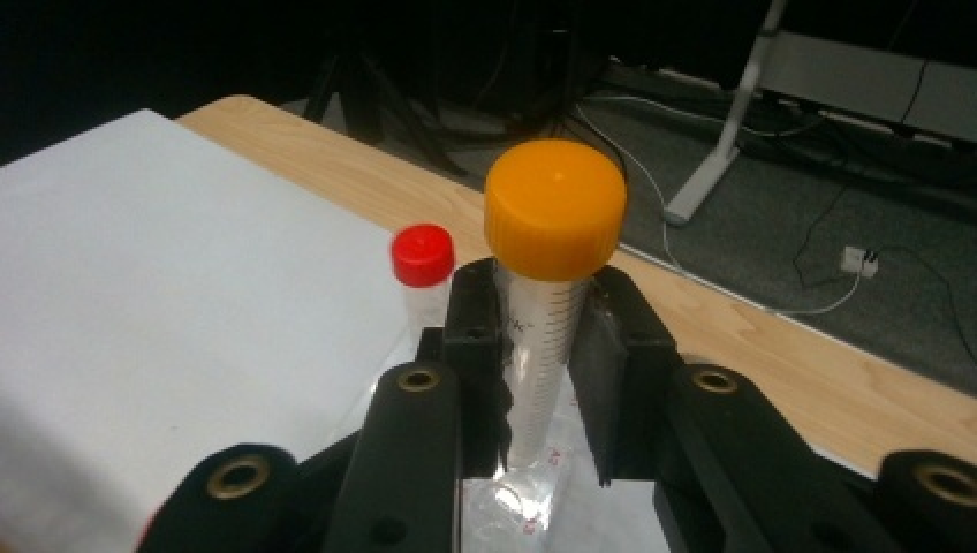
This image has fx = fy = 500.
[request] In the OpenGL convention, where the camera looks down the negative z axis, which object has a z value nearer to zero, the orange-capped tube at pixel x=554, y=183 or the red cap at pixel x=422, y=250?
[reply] the orange-capped tube
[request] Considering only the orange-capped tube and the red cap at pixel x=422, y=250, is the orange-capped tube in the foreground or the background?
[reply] the foreground
